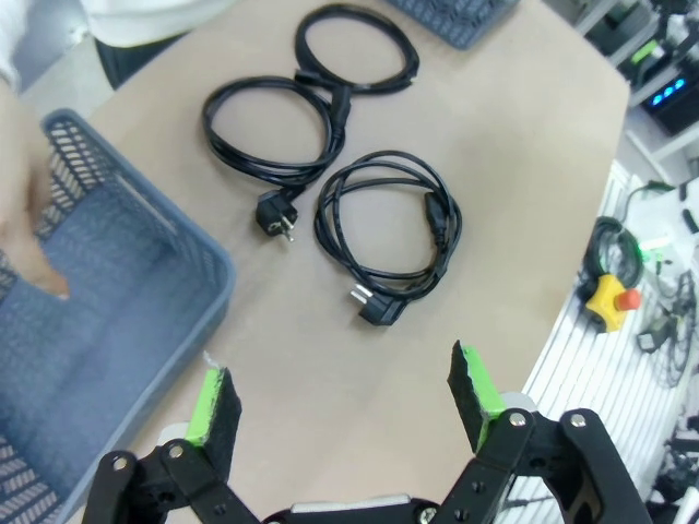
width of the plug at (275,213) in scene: 41mm
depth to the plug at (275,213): 367mm
